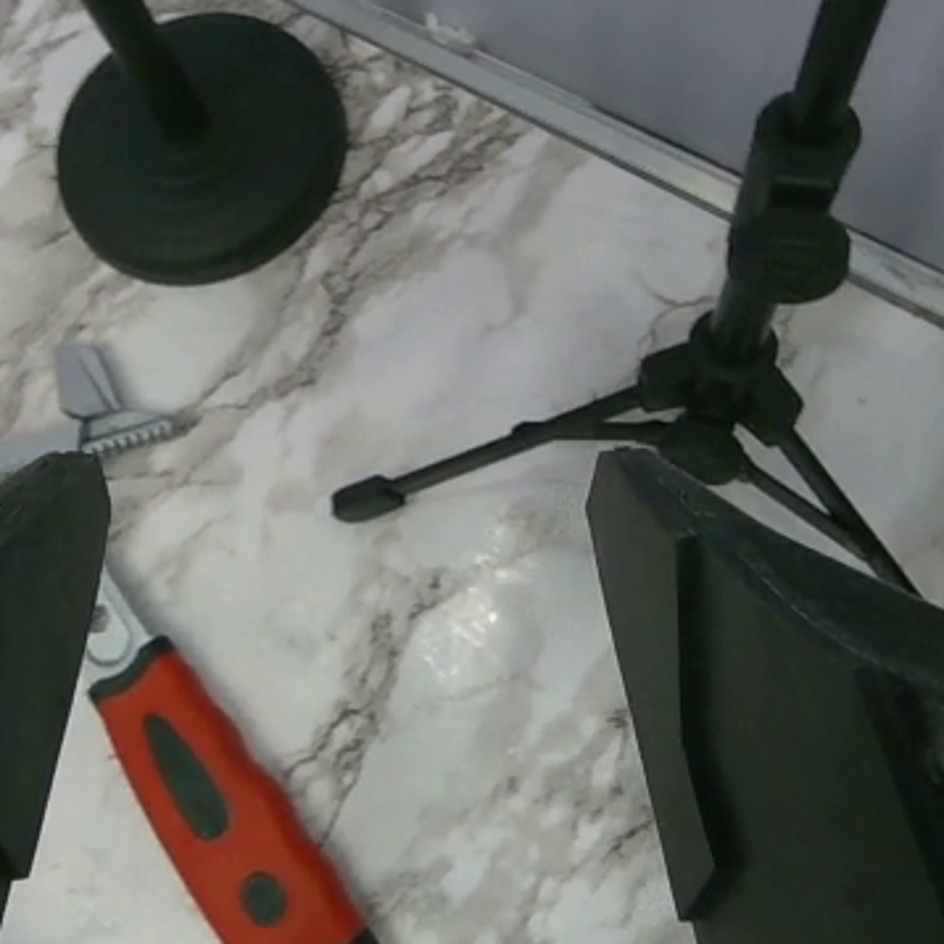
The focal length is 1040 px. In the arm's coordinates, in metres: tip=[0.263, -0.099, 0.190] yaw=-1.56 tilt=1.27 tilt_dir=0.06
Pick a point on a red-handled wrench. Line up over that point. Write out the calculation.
Red-handled wrench: pixel (280, 911)
Where the gripper would land: (479, 634)
Error right in the picture ~ -0.056 m
Error up in the picture ~ -0.073 m
Picture right, in the arm's axes = (cos(yaw), sin(yaw)) = (cos(-1.56), sin(-1.56)) = (0.011, -1.000)
Picture up, in the arm's axes = (-sin(yaw), cos(yaw)) = (1.000, 0.011)
Move = error right * picture right + error up * picture up = -0.056 * (0.011, -1.000) + (-0.073) * (1.000, 0.011) = (-0.074, 0.055) m
Target = tip + move = (0.263, -0.099) + (-0.074, 0.055) = (0.189, -0.044) m
Length of the move = sqrt((-0.074)**2 + 0.055**2) = 0.092 m
Lined up already (within 0.02 m)? 0.092 >= 0.02, so no
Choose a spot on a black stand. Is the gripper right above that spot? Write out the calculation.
Black stand: pixel (204, 138)
Where the gripper would land: (479, 634)
Error right in the picture ~ -0.088 m
Error up in the picture ~ 0.172 m
Picture right, in the arm's axes = (cos(yaw), sin(yaw)) = (cos(-1.56), sin(-1.56)) = (0.011, -1.000)
Picture up, in the arm's axes = (-sin(yaw), cos(yaw)) = (1.000, 0.011)
Move = error right * picture right + error up * picture up = -0.088 * (0.011, -1.000) + 0.172 * (1.000, 0.011) = (0.171, 0.090) m
Target = tip + move = (0.263, -0.099) + (0.171, 0.090) = (0.434, -0.009) m
Length of the move = sqrt(0.171**2 + 0.090**2) = 0.193 m
Lined up (within 0.02 m)? 0.193 >= 0.02, so no
